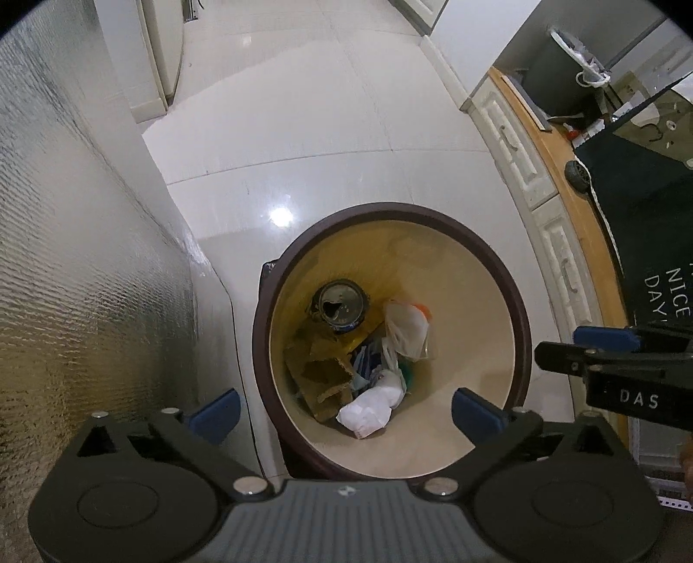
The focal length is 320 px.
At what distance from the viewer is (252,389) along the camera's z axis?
69.3 centimetres

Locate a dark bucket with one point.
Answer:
(559, 74)

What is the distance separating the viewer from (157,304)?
263 millimetres

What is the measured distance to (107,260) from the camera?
176mm

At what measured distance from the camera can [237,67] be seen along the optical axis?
34.05 inches

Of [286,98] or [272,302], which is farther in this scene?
[286,98]

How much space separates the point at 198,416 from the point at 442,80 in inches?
57.06

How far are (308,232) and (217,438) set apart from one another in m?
0.18

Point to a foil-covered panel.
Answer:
[65, 260]

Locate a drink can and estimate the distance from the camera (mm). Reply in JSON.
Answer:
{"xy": [340, 305], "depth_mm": 395}

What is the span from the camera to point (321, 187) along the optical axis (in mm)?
832

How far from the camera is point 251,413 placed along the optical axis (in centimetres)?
68.0

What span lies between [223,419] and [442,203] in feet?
3.06

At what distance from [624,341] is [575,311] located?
2.768 ft

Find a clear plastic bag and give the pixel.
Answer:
[407,329]

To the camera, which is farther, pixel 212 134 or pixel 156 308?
pixel 212 134

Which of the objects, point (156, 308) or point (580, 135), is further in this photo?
point (580, 135)

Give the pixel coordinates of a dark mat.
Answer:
(658, 260)

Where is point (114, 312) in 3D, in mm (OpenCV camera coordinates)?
(-156, -3, 178)

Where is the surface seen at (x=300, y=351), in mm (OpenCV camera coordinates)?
(-57, 45, 406)

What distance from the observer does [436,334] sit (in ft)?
1.38

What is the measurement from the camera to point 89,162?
14.9 centimetres
